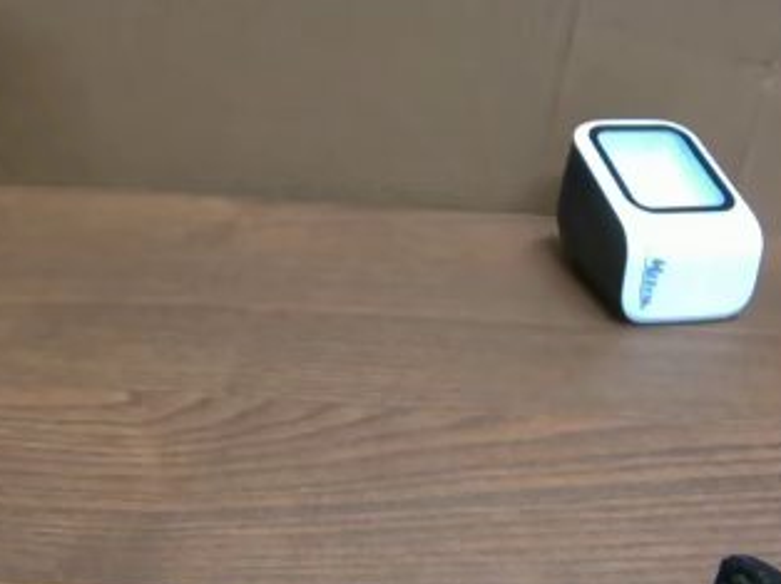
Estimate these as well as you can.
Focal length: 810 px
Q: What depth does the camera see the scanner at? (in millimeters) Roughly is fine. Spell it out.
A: Four hundred sixty-six millimetres
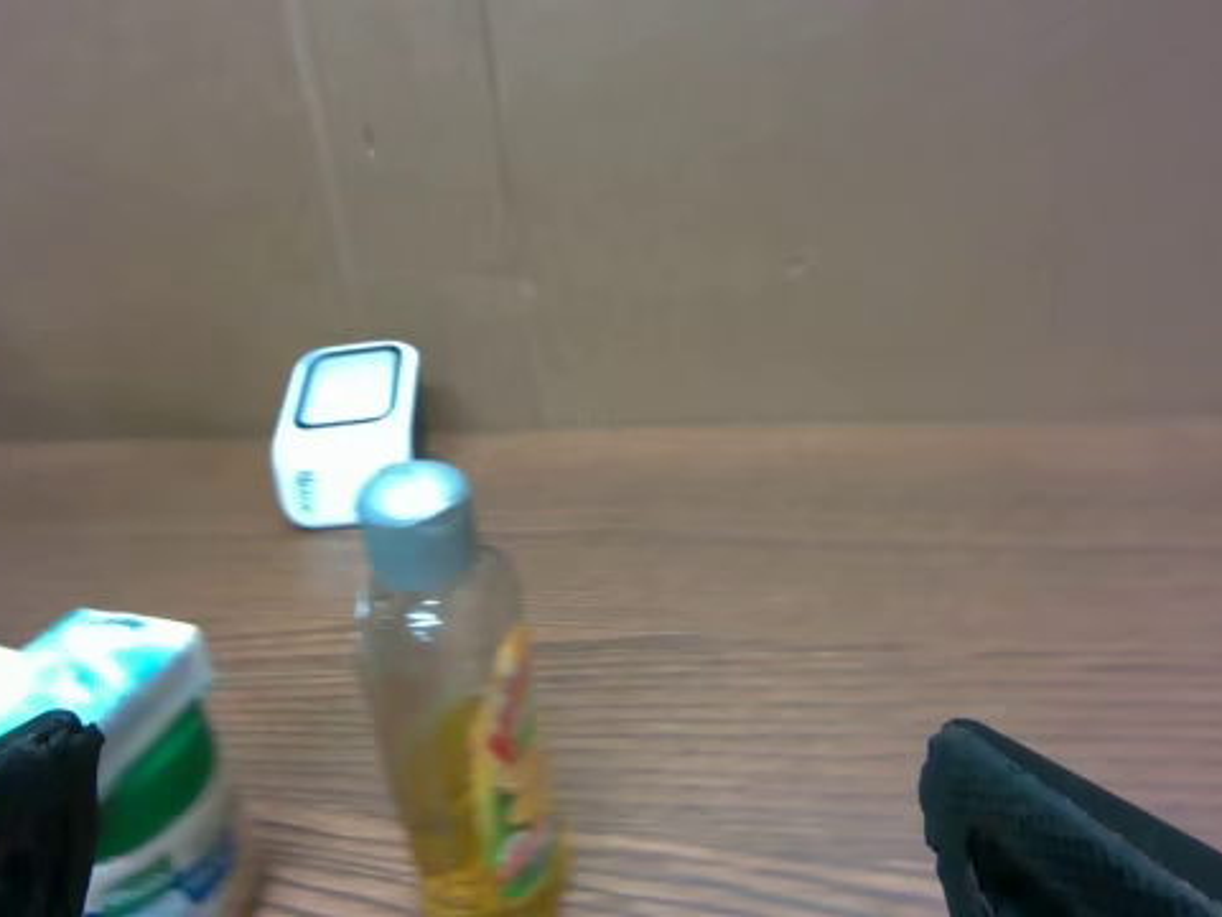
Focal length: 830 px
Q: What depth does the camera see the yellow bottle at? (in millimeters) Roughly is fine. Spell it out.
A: Two hundred twenty-three millimetres
